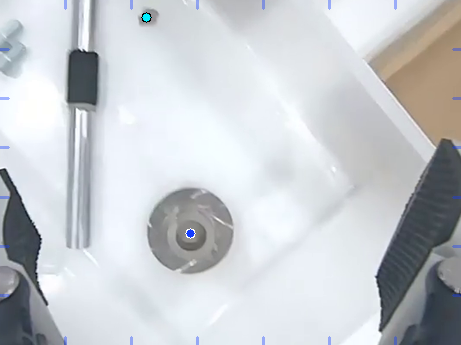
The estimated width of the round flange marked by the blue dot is 55 millimeters.
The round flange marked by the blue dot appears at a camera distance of 273 millimeters.
